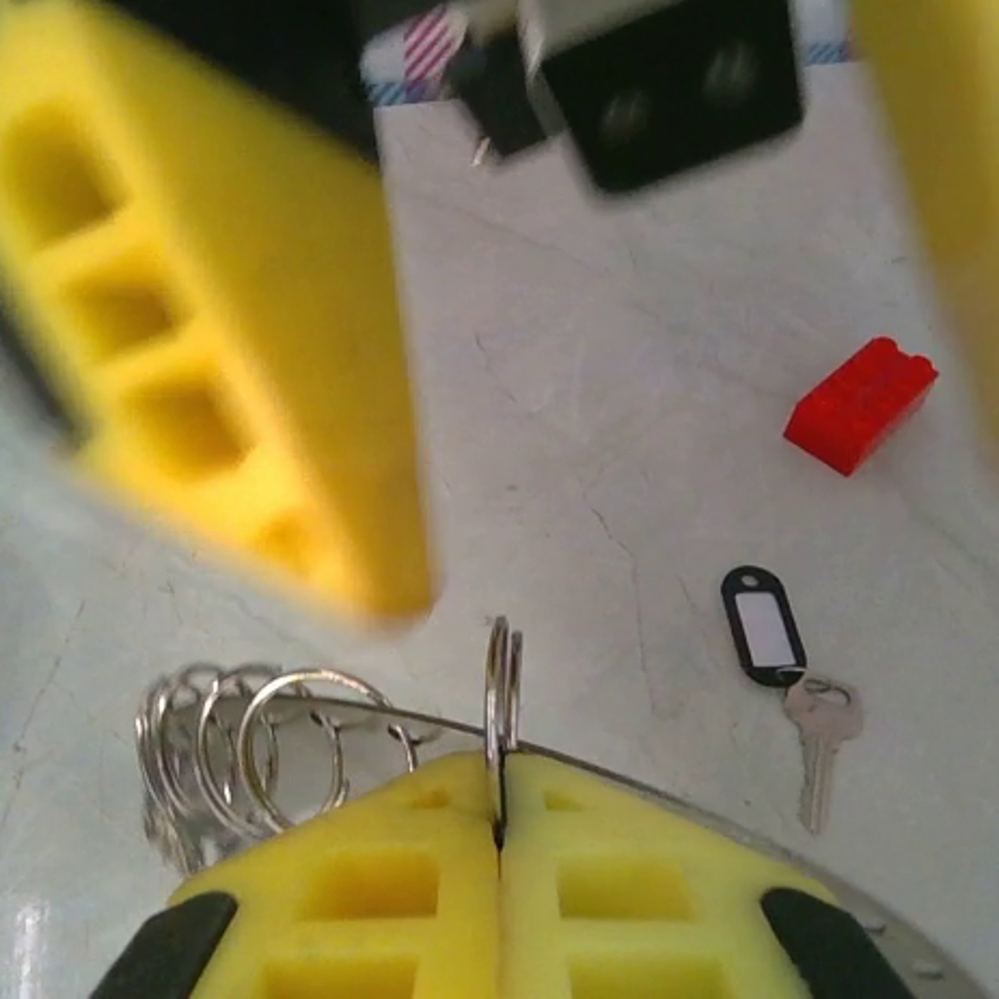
Input: For a 7 cm opening, is the red block at (861,404) narrow enough? Format: JSON
Output: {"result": true}
